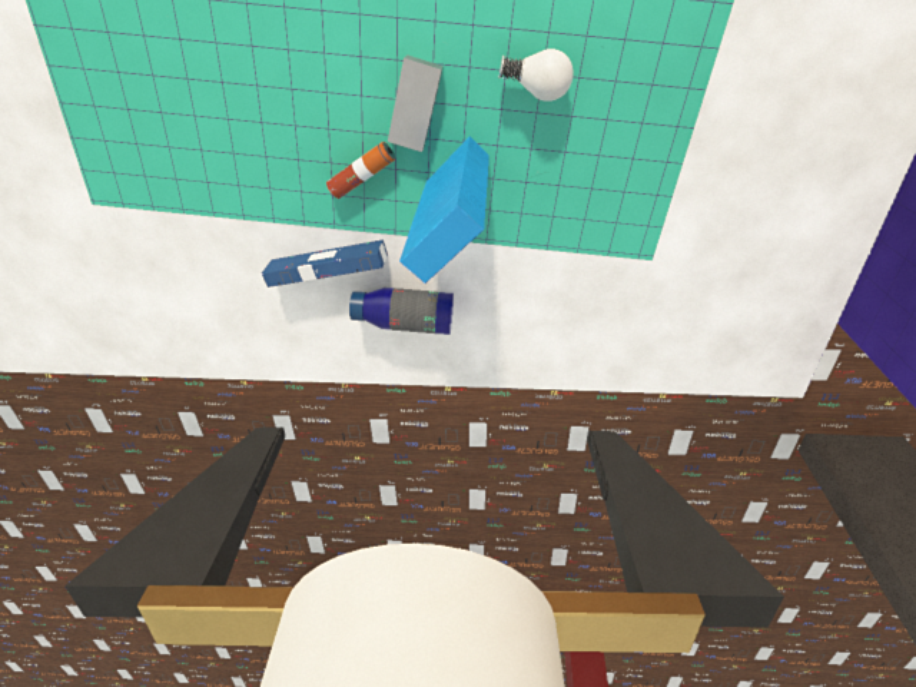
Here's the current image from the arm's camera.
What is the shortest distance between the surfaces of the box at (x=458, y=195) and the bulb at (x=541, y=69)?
5.3 centimeters

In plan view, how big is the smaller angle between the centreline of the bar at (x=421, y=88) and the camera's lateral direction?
75°

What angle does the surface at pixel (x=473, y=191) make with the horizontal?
90°

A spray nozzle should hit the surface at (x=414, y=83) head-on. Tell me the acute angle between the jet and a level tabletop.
90°

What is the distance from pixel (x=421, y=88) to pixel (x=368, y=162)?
7.7 centimeters

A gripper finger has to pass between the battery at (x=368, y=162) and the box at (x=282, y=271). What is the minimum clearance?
5.0 centimeters

